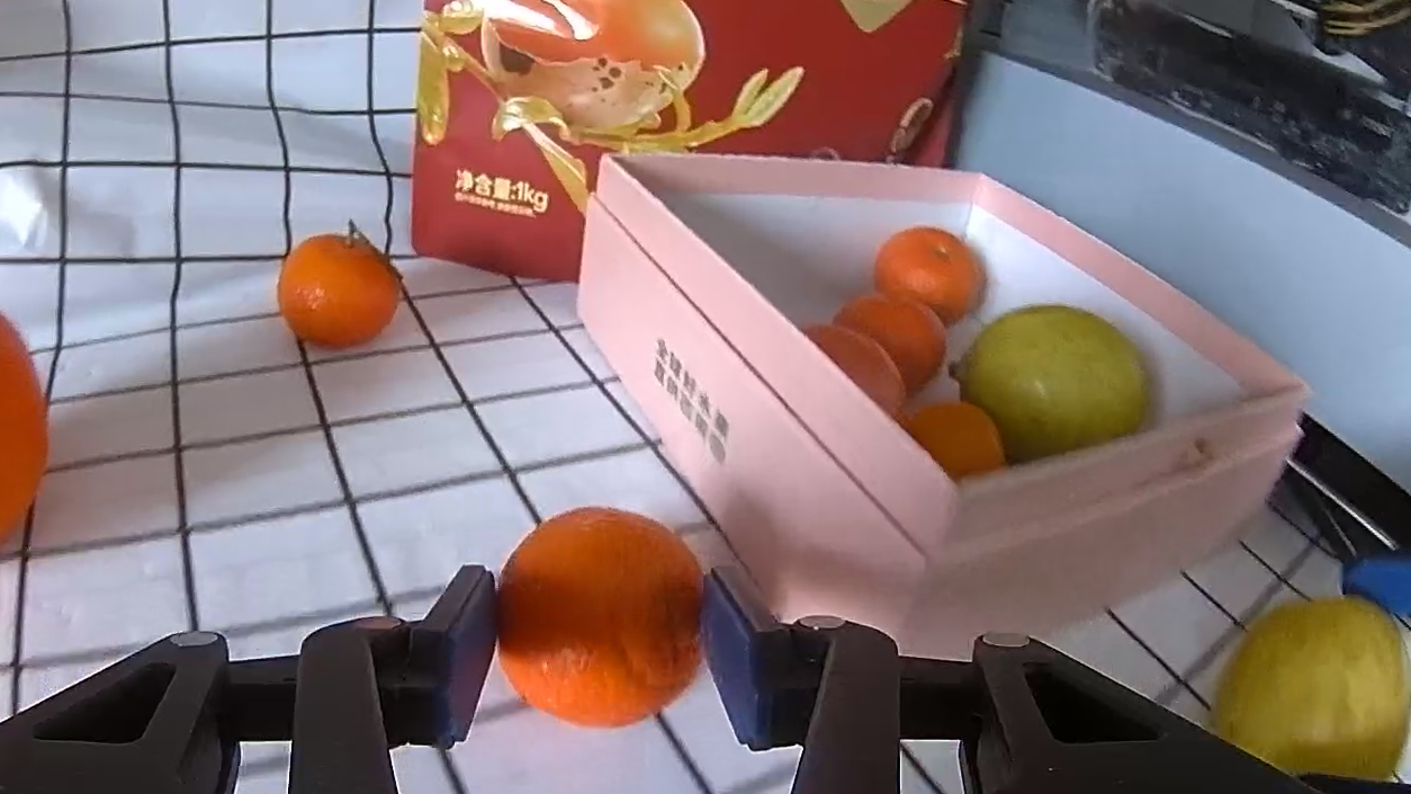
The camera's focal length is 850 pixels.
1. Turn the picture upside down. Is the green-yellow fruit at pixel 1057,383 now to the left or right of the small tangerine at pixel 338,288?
left
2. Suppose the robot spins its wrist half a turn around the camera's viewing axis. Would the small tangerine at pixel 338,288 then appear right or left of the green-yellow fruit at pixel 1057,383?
right
